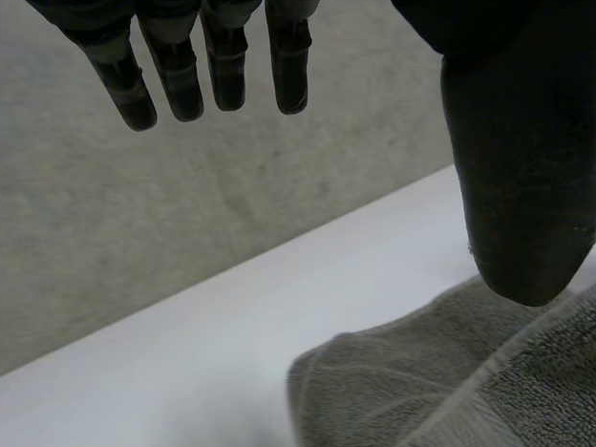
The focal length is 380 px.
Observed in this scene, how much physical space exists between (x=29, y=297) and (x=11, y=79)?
1.022ft

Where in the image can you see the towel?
[452, 385]

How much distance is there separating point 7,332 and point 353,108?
714mm

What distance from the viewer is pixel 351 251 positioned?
619 millimetres

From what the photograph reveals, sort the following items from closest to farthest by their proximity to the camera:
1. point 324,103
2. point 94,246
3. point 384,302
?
point 384,302
point 94,246
point 324,103

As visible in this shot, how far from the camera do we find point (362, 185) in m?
0.81

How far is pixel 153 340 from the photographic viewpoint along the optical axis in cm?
53.2

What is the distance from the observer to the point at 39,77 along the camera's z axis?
1.733ft

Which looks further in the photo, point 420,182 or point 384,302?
point 420,182

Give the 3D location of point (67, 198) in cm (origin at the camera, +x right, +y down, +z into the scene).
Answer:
(-34.7, -3.8, 56.3)

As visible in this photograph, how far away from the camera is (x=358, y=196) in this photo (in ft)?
2.66

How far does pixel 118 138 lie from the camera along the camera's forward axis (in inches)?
23.03

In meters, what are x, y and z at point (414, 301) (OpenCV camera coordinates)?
(0.140, 0.094, 0.451)

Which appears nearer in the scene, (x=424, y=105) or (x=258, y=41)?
(x=258, y=41)

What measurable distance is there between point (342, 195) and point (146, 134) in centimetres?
39.6

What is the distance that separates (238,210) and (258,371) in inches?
13.46

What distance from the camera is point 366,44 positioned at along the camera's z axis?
774 millimetres

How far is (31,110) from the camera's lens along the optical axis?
1.735ft
